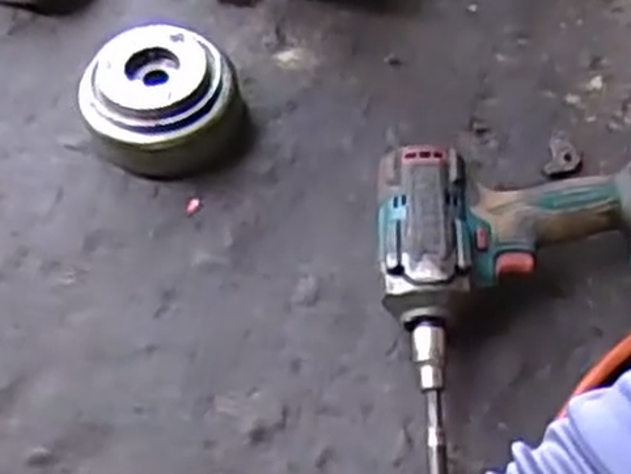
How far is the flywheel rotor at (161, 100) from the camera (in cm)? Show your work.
Opposite edges: (77, 103), (245, 103)
Actual span ~ 11.9 cm
Span in pixels = 245 - 77 = 168 px
Focal length ~ 960 px
Distance from the camera = focal length * actual span / span in pixels = 960 * 11.9 / 168 = 68.0 cm
